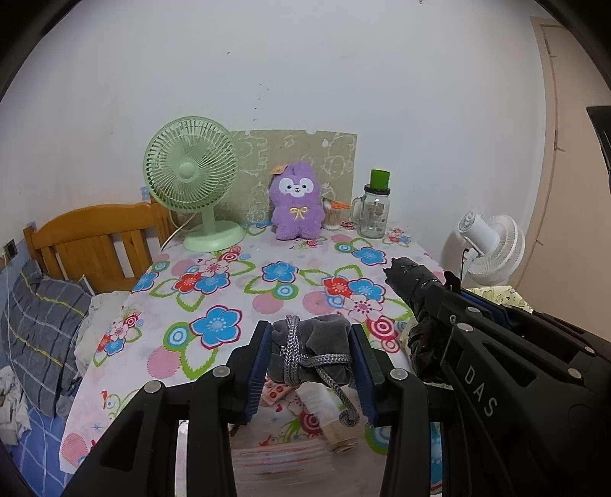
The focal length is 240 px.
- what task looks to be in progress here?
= The gripper seems to be picking up or moving a small drawstring pouch over the table.
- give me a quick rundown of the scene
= A table with a floral cover stands against a pale wall, holding a fan, a plush toy and a glass jar with a lid. A wooden headboard and rumpled bedding are on the left, and another fan is on the right. Black gripper fingers in the foreground are around a small drawstring pouch.
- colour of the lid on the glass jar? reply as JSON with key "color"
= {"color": "green"}
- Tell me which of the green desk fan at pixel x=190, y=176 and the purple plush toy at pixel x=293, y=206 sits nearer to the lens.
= green desk fan
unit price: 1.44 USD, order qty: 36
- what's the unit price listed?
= 1.44 USD
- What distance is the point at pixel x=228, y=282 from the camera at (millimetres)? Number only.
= 437
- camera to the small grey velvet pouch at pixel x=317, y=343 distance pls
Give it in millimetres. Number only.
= 106
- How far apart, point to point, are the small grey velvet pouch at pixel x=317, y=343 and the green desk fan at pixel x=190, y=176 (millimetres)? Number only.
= 440
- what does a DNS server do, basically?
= Translates domain names into IP addresses
